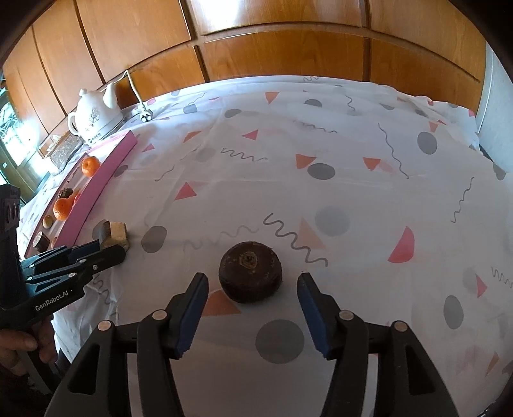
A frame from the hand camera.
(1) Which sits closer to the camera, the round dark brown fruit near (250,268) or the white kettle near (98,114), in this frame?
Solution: The round dark brown fruit
